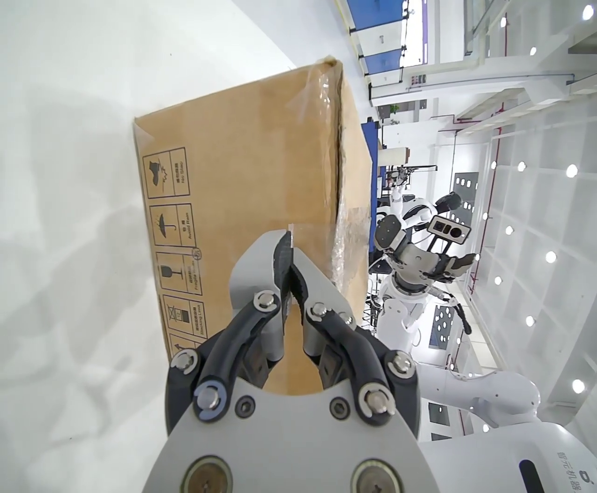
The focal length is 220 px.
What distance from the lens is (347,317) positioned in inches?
3.44

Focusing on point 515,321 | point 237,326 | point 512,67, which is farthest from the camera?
point 515,321

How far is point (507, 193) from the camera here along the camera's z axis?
17.864 feet

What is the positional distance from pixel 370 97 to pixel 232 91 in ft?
25.141

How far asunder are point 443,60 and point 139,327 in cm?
729.9

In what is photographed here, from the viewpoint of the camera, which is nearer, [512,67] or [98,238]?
[98,238]

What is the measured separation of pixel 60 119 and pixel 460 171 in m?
8.451

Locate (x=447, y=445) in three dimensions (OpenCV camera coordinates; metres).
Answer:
(0.306, 0.378, 0.398)

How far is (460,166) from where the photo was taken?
6.367m

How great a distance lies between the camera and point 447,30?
14.643ft

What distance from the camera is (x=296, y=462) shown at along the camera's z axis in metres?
0.047

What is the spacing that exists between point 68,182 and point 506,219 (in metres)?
7.861

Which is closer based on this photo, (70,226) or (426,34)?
(70,226)

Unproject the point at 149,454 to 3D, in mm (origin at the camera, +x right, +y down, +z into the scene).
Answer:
(-125, 182, 184)

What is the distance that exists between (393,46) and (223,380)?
6.787m

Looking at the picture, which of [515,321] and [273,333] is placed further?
[515,321]

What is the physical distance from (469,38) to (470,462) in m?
7.384

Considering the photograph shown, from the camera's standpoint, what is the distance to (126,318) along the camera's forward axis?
17.0 centimetres

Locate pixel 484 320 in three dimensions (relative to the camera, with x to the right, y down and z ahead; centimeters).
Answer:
(538.2, 190.0, 587.7)

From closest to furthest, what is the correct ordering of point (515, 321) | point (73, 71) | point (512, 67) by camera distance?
point (73, 71), point (512, 67), point (515, 321)

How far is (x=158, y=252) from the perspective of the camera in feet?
0.608

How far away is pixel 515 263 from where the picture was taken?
512.5cm

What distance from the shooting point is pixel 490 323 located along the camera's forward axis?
18.440ft
